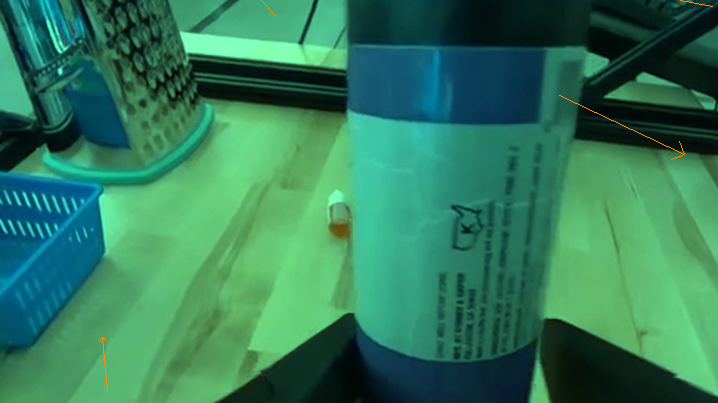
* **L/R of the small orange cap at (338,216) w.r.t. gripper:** Left.
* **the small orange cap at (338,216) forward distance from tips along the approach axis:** 27.6cm.
